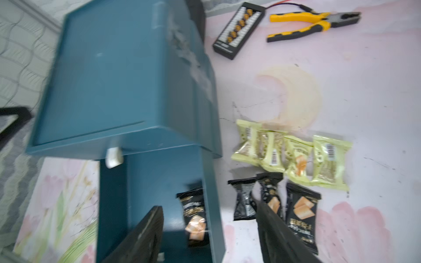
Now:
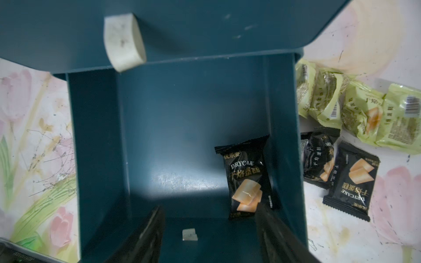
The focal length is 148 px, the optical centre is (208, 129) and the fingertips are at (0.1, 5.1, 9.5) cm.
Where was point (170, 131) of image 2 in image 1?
[155, 182]
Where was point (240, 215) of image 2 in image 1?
[192, 243]
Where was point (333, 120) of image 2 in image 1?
[276, 166]
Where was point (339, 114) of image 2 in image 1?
[280, 161]
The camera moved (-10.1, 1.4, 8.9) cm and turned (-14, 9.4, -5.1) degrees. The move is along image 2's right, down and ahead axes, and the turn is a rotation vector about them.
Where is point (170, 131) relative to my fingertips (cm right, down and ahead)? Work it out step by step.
Match in image 1: (155, 182)
Lens distortion: small
With the camera's turn undone = (155, 182) rotated by (14, -9.4, 5.1) degrees = (126, 140)
Parallax in x = 126 - 170 = -44 px
Pixels from centre = 126 - 208 = -82 px
Depth = (focal length * move right - pixels from centre * move ahead) / parallax = (148 * (-10.1) - (-82) * 8.9) / (-44) = (-1494.8 - (-729.8)) / (-44) = -765 / (-44) = 17.4 cm
Right of the camera = (x - centre x) * depth / focal length = (170 - 208) * 17.4 / 148 = -4.5 cm
Down from the camera = (y - centre y) * depth / focal length = (131 - 129) * 17.4 / 148 = 0.2 cm
Offset = (right, down, depth) - fingertips = (-4.5, 0.2, 17.4) - (0.1, 5.1, 9.5) = (-4.6, -4.9, 7.9) cm
If I closed now, would that point be between the fingertips? no
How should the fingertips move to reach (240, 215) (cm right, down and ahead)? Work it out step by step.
Match in image 1: (192, 243)
Lens distortion: small
With the camera's turn undone = (192, 243) rotated by (14, -9.4, 5.1) degrees = (163, 194)
Parallax in x = 163 - 240 = -77 px
Pixels from centre = 163 - 208 = -45 px
Depth = (focal length * move right - pixels from centre * move ahead) / parallax = (148 * (-10.1) - (-45) * 8.9) / (-77) = (-1494.8 - (-400.5)) / (-77) = -1094.3 / (-77) = 14.2 cm
Right of the camera: about 3.1 cm
Down from the camera: about 7.7 cm
Offset = (right, down, depth) - fingertips = (3.1, 7.7, 14.2) - (0.1, 5.1, 9.5) = (3.0, 2.6, 4.7) cm
If I closed now, would that point be between the fingertips? no
